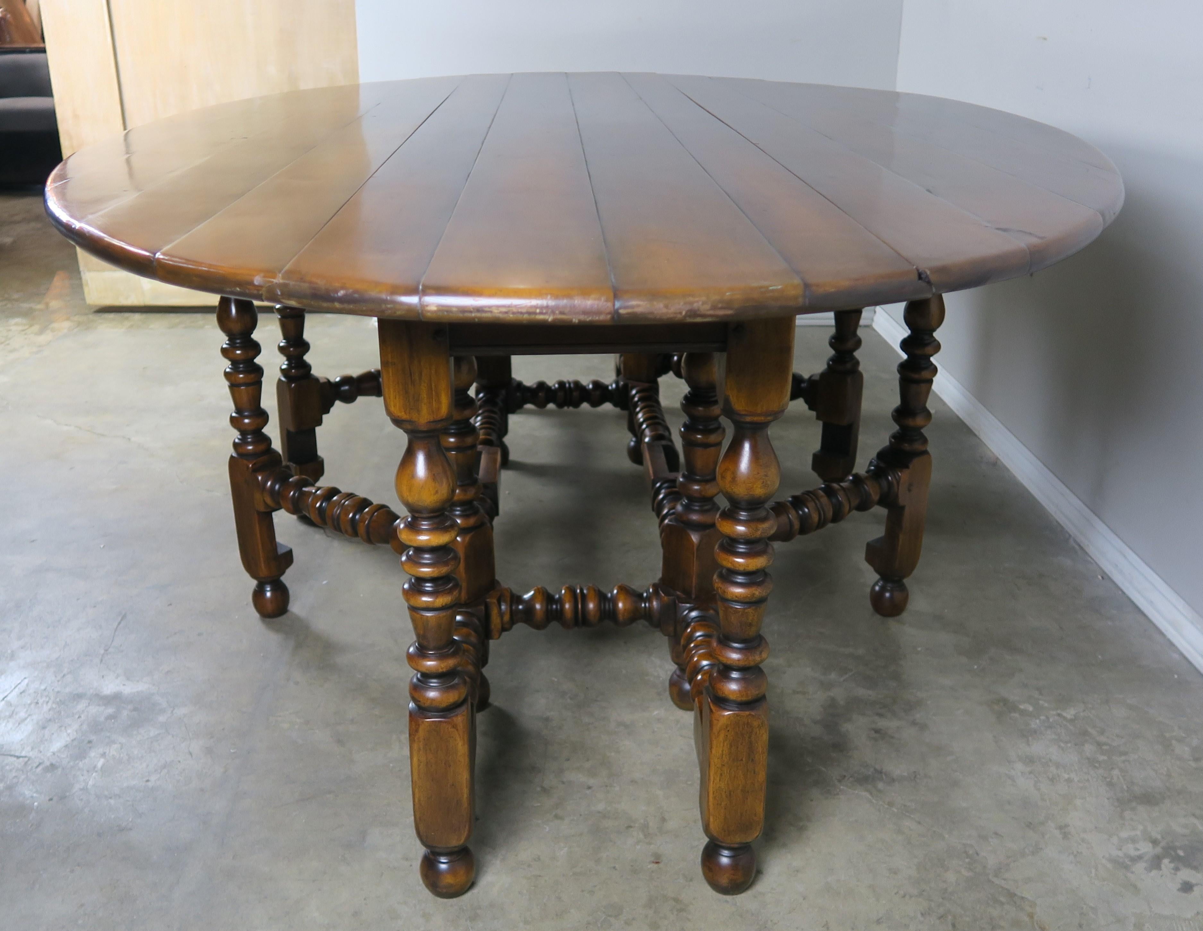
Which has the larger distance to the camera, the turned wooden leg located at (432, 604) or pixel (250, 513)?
pixel (250, 513)

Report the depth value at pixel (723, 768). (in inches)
about 75.8 in

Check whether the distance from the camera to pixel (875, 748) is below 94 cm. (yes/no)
no

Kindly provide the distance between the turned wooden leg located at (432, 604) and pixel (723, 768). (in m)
about 0.415 m

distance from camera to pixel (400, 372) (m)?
about 1.775 m

